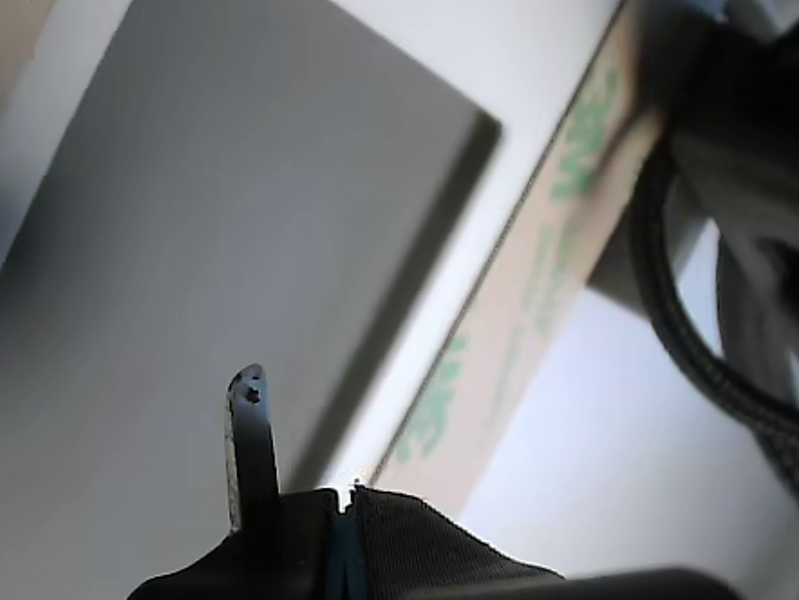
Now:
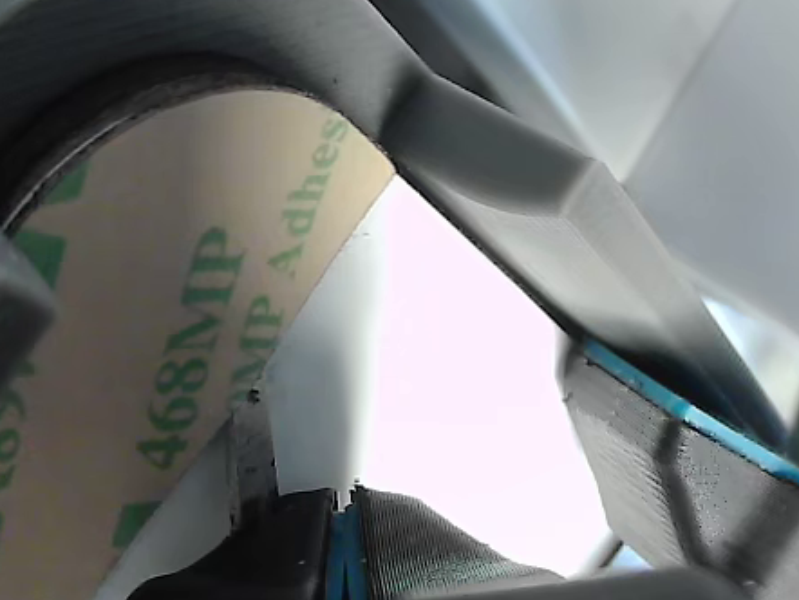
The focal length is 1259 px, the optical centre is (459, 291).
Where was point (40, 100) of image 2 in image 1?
out of view
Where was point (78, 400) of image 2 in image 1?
out of view
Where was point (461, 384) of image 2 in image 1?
out of view
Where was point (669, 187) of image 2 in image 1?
out of view
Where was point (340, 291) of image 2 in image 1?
out of view
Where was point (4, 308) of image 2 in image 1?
out of view
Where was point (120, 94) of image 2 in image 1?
out of view
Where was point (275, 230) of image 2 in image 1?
out of view
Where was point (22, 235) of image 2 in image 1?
out of view
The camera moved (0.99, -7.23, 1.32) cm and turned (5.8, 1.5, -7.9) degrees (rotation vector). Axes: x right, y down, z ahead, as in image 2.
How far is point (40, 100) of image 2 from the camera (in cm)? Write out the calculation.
In image 1: out of view, so can't triangulate
Estimated depth ≈ 8.9 cm
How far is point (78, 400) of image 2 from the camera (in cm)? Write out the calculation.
In image 1: out of view, so can't triangulate
Estimated depth ≈ 9.7 cm
